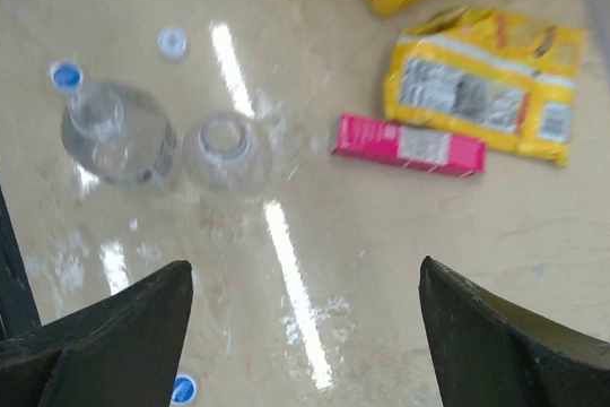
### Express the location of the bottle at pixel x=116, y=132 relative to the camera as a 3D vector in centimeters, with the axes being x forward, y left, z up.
(27.6, 11.9, 5.2)

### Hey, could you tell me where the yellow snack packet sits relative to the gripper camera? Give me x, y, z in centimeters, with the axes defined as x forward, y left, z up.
(48.9, -19.7, 15.7)

